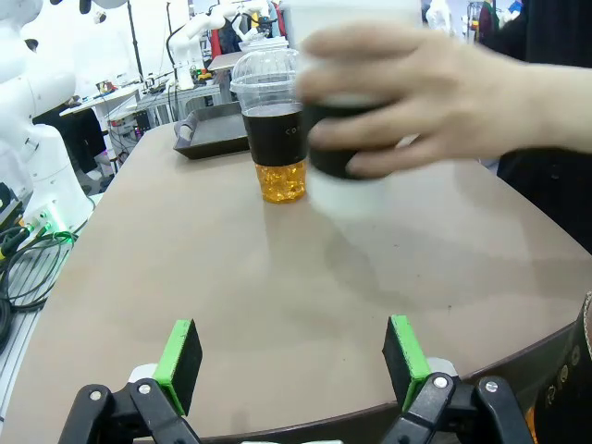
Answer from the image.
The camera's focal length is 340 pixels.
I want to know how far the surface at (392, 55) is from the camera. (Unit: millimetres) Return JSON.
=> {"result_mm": 156}
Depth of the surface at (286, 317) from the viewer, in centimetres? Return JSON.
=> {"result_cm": 25.8}
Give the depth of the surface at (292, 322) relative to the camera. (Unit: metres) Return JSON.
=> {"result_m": 0.254}
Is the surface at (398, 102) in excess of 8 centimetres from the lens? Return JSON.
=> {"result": true}
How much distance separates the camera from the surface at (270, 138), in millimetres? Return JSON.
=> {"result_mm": 348}
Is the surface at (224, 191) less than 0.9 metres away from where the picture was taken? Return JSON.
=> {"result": true}
